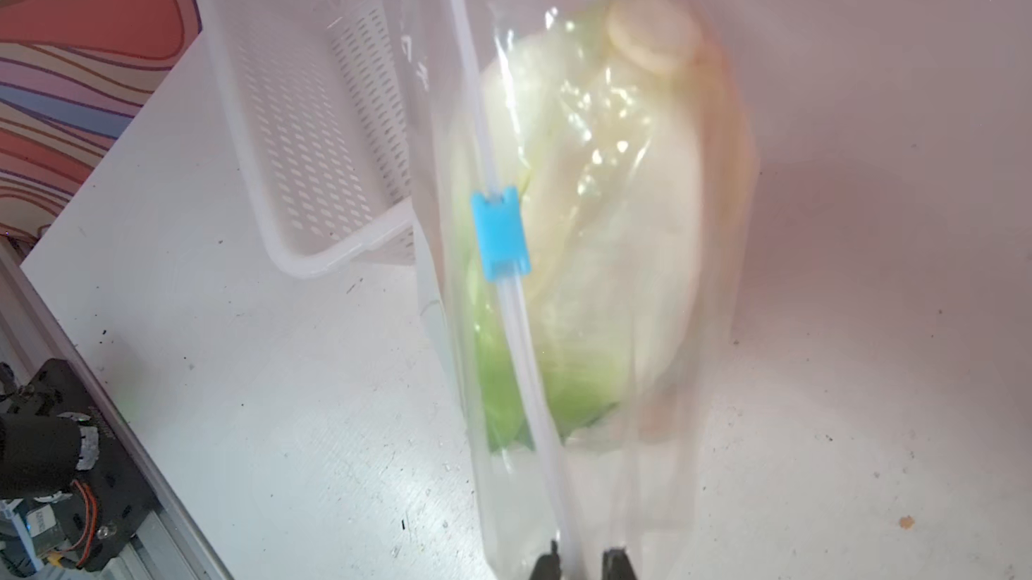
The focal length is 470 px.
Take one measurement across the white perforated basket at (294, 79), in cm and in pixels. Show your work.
Actual size ≈ 15.3 cm
Edges: (219, 90), (401, 65)
Apparent size = √((401 − 219)² + (90 − 65)²) = 184 px
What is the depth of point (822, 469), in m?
0.29
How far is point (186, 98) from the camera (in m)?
0.52
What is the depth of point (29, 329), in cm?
48.6
